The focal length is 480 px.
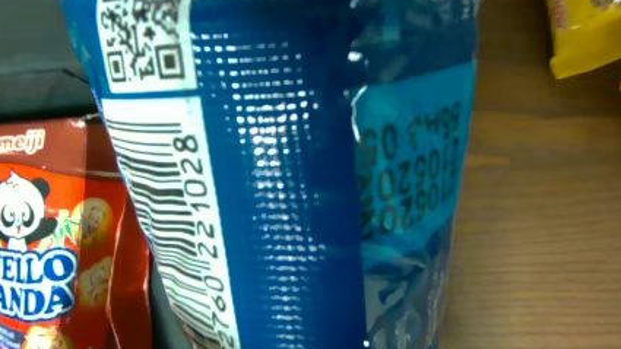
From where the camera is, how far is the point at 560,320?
206 millimetres

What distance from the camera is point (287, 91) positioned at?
45 millimetres

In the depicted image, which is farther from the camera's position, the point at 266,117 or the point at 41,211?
the point at 41,211

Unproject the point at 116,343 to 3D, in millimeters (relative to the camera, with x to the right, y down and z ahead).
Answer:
(-84, 74, 207)

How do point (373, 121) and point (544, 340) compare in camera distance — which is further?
point (544, 340)

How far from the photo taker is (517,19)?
0.724 feet

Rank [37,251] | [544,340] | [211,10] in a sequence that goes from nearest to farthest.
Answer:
1. [211,10]
2. [37,251]
3. [544,340]

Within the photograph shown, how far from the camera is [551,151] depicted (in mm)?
213

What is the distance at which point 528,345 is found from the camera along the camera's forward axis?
0.682ft

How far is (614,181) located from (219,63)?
0.712 feet

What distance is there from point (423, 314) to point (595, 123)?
199 millimetres

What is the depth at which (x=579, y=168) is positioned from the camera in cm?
21.1

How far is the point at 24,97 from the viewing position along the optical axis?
18.9cm

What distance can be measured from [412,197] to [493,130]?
0.608 feet

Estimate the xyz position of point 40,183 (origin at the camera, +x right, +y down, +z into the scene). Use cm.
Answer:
(-10.7, 0.3, 18.9)

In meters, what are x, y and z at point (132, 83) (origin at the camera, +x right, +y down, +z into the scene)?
(-0.019, -0.010, 0.051)

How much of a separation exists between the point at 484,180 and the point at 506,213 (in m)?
0.02

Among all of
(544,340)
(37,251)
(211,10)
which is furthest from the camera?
(544,340)

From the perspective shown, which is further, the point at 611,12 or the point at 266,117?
the point at 611,12

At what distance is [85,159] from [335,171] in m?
0.17

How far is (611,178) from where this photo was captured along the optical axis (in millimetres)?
208

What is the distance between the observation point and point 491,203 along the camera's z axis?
21.6cm

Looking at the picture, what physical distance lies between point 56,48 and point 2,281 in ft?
0.31
